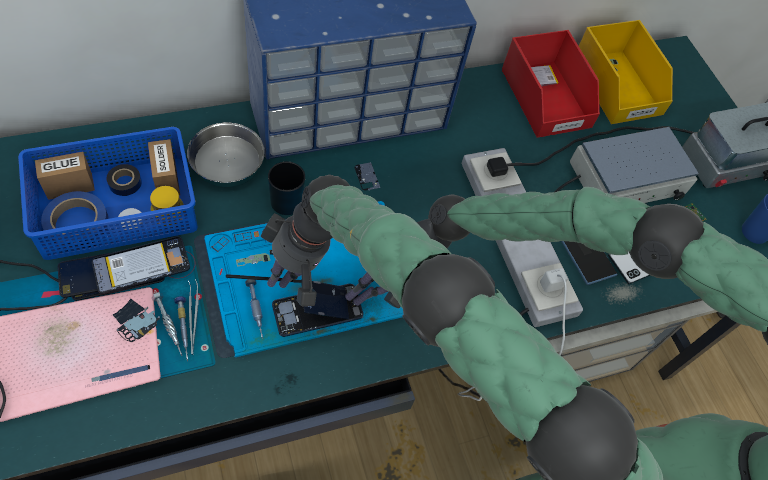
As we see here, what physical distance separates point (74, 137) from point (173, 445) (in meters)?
0.655

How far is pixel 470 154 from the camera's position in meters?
1.485

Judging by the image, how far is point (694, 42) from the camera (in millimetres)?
1880

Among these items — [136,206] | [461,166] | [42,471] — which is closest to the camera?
[42,471]

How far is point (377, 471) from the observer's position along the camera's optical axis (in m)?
1.899

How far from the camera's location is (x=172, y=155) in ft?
4.404

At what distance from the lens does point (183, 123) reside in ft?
4.849

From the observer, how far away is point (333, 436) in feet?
6.347

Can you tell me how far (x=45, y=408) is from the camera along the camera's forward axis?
1139mm

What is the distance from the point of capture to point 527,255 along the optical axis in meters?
1.369

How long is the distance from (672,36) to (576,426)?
4.873 feet

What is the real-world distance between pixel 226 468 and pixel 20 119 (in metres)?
1.002

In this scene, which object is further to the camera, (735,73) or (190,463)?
(735,73)

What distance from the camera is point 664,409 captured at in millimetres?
2087

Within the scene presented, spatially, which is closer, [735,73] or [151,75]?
[151,75]

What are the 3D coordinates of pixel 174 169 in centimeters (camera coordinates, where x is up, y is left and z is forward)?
(13.2, 39.3, 132.6)

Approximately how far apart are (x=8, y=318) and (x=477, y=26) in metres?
1.110

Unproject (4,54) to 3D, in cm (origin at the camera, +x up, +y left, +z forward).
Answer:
(33.3, 68.2, 127.1)

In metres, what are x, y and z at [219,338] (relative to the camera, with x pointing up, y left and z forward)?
(-0.172, 0.288, 1.239)

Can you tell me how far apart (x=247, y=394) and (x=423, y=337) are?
0.557 m

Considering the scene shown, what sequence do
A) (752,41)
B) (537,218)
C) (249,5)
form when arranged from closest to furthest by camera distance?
(537,218)
(249,5)
(752,41)

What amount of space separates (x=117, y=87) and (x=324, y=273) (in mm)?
566

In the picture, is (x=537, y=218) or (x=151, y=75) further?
(x=151, y=75)
